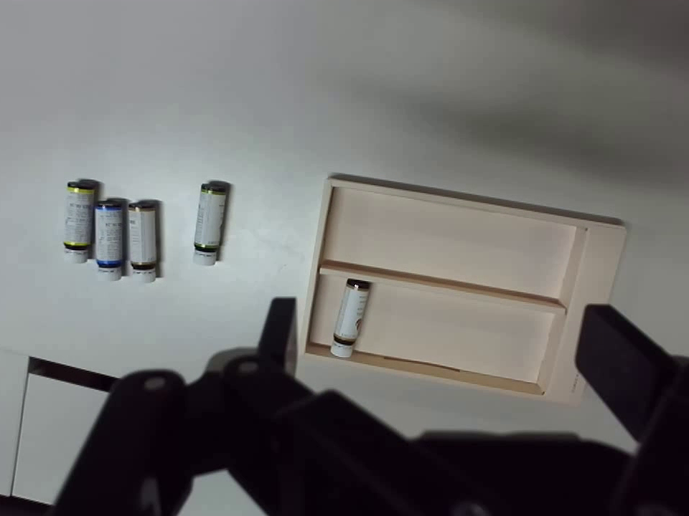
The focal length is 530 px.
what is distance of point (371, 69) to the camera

Approx. 49.2 cm

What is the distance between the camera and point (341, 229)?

Approx. 52.1 cm

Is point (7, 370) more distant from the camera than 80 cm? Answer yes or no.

No

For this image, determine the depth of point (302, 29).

Approx. 48.6 cm

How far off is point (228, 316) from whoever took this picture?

Approx. 54.4 cm

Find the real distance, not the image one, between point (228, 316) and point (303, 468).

Approx. 46.5 cm

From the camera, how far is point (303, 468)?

Approx. 9.4 cm

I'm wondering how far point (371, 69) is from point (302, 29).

Approx. 7.3 cm

